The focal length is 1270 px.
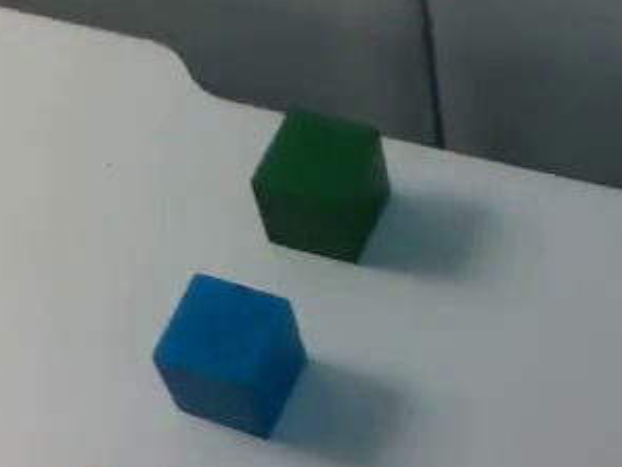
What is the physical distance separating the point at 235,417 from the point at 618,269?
0.194 meters

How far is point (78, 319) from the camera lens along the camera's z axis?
652mm

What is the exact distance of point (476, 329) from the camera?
611 mm

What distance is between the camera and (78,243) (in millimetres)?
685

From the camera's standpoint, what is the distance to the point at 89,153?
2.382ft

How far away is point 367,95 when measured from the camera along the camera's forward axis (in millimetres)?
806

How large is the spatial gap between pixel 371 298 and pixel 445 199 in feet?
0.227

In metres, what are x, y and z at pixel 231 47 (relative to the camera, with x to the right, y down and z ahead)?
(-0.052, -0.120, 0.831)

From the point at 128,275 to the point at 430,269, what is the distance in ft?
0.512

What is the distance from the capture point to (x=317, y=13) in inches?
30.27

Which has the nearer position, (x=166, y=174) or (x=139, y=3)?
(x=166, y=174)

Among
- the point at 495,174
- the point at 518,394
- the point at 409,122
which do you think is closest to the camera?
the point at 518,394

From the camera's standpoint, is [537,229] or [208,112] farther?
[208,112]

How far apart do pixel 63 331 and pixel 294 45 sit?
0.835 feet

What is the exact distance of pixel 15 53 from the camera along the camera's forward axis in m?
0.789

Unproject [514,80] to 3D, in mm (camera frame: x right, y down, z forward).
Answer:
(110, -83, 726)

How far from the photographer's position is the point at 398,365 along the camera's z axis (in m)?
0.605

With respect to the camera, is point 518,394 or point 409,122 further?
point 409,122

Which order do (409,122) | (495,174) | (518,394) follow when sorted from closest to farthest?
(518,394)
(495,174)
(409,122)

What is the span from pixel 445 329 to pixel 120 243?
183mm

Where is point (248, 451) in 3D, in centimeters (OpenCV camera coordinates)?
(-2.9, 10.1, 58.8)

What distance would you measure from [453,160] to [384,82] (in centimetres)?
12.7

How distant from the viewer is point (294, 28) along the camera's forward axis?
79.0 cm
